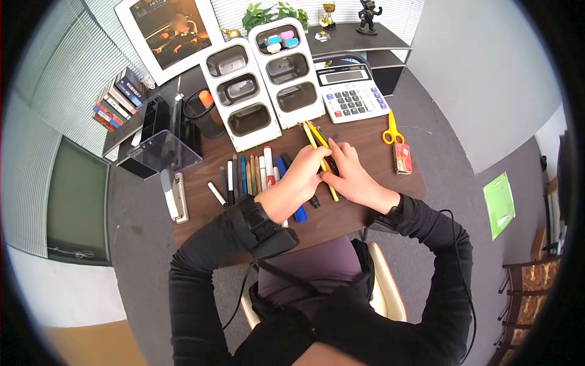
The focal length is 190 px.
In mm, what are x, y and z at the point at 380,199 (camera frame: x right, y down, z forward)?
(151, 35, 270)

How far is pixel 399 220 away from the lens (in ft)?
0.845

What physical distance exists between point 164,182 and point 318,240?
0.354 m

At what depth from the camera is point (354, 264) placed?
0.512 m

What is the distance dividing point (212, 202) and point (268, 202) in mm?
185

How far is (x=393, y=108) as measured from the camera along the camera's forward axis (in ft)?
4.071

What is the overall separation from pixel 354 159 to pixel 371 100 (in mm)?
191

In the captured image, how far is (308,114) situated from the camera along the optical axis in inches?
15.33

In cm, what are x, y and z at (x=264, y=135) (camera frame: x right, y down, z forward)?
(-4.4, -9.0, 38.4)

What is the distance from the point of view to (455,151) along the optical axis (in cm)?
105.6

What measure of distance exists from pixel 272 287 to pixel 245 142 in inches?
15.49

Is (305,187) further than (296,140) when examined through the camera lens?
No

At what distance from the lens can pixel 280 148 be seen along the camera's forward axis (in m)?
0.401

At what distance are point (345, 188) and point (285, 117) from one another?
19.8cm

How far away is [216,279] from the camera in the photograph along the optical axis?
1.014 metres

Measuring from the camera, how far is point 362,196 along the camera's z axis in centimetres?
27.9

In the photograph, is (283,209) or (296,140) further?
(296,140)

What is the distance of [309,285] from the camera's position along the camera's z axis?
0.420 m

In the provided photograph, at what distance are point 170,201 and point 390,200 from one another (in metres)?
0.433

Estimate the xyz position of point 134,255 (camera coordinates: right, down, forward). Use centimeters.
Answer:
(-136.8, 70.0, 116.0)
